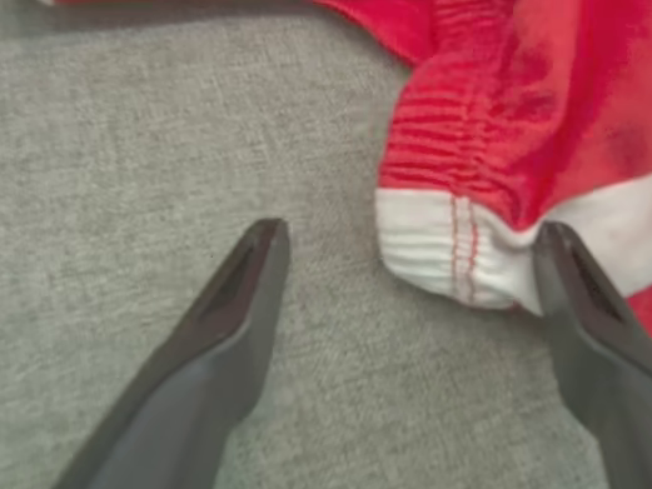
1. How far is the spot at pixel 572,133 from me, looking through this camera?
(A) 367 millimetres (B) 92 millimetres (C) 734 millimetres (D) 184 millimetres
(B) 92 millimetres
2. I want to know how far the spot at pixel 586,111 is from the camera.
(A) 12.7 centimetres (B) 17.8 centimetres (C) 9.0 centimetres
(C) 9.0 centimetres
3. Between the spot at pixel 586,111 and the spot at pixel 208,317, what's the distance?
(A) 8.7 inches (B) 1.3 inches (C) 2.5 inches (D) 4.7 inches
(C) 2.5 inches
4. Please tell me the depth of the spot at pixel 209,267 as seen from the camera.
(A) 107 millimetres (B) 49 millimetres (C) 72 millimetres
(A) 107 millimetres
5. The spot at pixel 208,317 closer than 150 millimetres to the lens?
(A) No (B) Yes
(B) Yes
